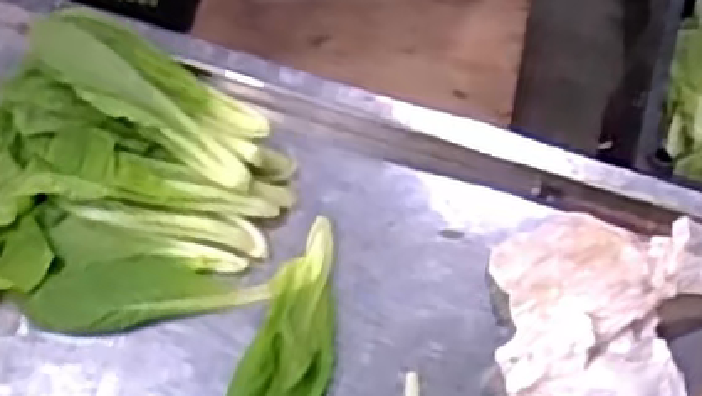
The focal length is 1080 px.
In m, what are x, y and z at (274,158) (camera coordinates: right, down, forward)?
(-0.045, -0.023, 0.637)

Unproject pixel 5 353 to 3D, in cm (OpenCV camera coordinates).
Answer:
(-18.9, 8.5, 58.0)

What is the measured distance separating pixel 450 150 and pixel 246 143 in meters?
0.130

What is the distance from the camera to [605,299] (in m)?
0.602

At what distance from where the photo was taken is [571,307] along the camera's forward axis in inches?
23.66

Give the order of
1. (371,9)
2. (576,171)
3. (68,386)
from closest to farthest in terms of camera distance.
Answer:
(68,386) → (576,171) → (371,9)

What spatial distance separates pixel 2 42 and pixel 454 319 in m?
0.325

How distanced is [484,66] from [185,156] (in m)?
0.908

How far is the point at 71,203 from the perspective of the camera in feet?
1.967

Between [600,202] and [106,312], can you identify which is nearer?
[106,312]

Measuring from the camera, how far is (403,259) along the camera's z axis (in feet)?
2.072

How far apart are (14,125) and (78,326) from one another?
12.0 centimetres

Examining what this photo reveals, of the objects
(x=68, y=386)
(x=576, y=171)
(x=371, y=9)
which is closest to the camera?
(x=68, y=386)

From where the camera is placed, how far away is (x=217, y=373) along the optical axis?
587 mm

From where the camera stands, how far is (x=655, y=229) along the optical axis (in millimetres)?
655

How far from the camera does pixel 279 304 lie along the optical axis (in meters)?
0.600

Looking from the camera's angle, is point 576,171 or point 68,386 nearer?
point 68,386

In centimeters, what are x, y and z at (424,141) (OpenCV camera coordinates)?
(4.4, -3.4, 66.3)

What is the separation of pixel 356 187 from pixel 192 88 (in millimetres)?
115

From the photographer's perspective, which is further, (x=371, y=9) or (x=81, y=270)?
(x=371, y=9)

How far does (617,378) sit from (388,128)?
0.655 ft

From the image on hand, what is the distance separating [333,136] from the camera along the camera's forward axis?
0.668m

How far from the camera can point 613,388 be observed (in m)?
0.586
